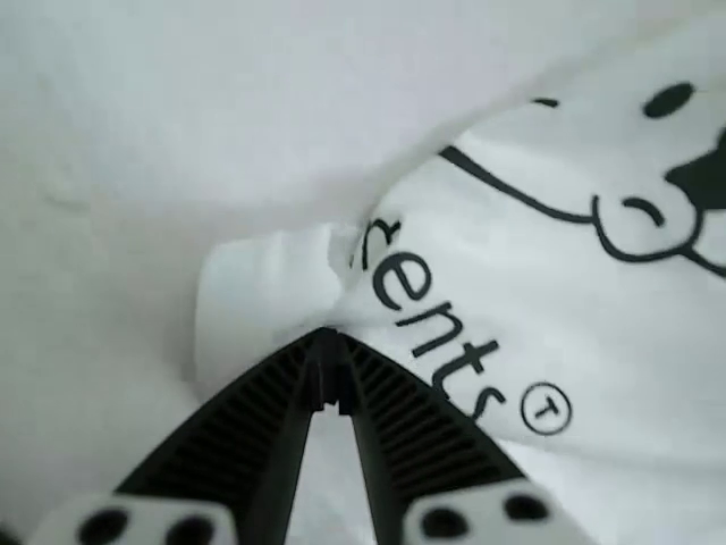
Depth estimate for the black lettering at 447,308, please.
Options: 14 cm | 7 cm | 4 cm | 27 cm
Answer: 14 cm
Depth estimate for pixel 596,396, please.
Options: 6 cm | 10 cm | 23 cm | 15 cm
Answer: 15 cm
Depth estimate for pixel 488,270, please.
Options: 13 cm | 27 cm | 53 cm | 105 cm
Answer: 13 cm
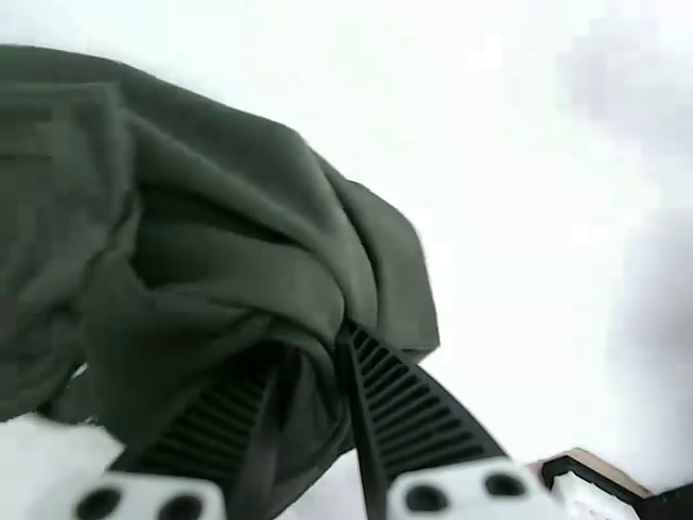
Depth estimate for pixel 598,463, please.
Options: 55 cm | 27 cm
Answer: 27 cm
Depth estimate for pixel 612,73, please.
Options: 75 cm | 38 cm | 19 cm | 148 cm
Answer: 19 cm
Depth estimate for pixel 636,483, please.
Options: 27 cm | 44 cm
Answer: 27 cm
